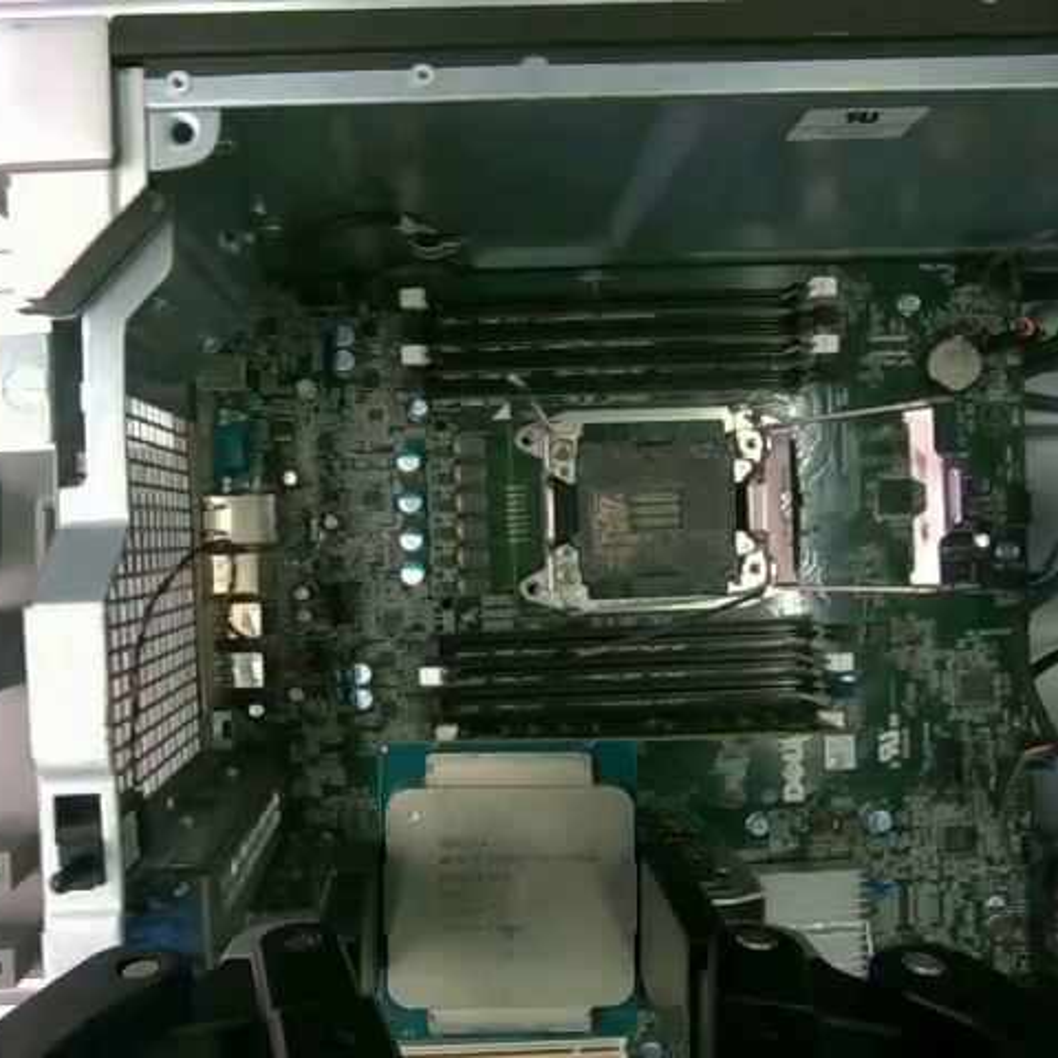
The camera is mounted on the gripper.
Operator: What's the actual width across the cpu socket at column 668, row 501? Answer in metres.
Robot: 0.092 metres.
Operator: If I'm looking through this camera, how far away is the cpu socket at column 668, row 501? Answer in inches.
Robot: 12.9 inches.
